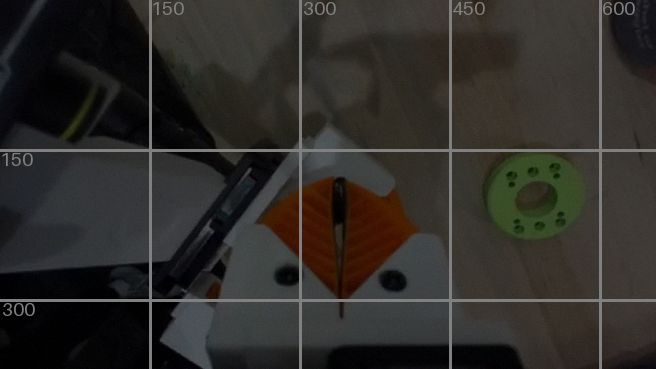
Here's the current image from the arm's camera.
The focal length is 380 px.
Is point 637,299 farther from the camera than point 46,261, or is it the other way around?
point 637,299
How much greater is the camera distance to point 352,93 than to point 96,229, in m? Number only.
0.214
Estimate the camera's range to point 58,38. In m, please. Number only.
0.094
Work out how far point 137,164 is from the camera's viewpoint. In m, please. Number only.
0.157
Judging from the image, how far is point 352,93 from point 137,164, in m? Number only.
0.249
